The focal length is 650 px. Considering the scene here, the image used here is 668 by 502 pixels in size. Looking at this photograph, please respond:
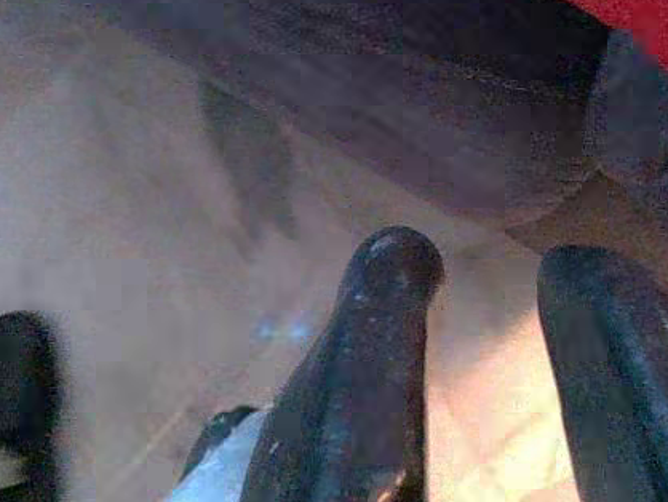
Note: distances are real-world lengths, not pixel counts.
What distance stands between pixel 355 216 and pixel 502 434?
0.861 feet

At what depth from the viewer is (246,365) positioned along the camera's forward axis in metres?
0.644

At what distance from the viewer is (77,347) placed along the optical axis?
2.137 ft

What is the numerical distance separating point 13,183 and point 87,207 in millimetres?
75

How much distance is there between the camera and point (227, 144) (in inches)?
25.83

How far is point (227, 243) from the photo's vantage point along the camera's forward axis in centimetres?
65.1

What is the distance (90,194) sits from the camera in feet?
2.162

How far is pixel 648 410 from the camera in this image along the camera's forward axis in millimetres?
61

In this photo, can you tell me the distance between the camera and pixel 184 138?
2.159ft

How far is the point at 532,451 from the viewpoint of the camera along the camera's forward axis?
635mm

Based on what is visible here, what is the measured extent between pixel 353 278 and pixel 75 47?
2.205 ft

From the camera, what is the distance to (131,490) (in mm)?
641

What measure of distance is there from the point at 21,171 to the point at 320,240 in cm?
29.9

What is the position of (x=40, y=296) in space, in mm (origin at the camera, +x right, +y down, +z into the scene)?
(-280, 43, 656)

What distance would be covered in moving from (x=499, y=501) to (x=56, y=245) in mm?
502

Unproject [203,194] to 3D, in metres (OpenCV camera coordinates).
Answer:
(-0.127, -0.057, 0.655)

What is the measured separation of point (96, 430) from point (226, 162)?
0.934 ft

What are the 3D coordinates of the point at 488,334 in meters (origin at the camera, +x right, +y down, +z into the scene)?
(0.156, 0.085, 0.642)

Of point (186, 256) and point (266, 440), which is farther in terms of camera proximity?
point (186, 256)

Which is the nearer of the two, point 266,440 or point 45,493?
point 266,440
